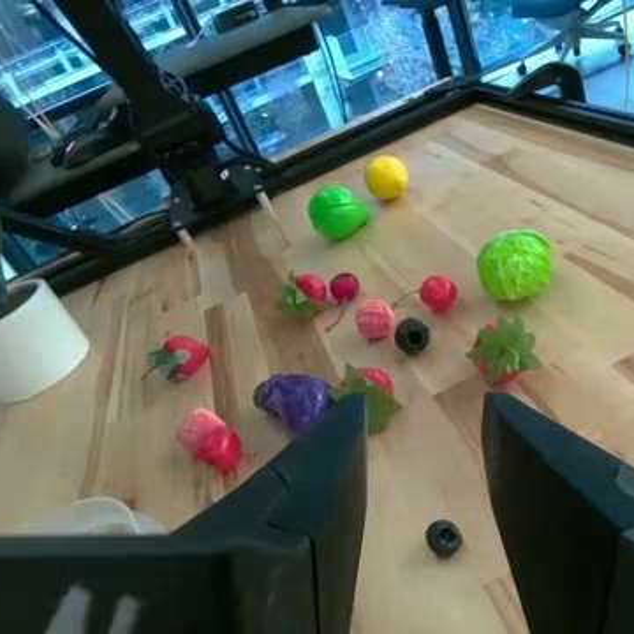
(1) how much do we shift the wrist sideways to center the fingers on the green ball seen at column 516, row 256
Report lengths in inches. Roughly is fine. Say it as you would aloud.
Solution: Three inches to the right
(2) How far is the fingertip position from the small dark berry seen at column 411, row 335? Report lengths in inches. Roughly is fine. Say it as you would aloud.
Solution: Ten inches
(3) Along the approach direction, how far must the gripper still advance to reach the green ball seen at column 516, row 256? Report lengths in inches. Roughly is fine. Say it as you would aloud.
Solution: Ten inches
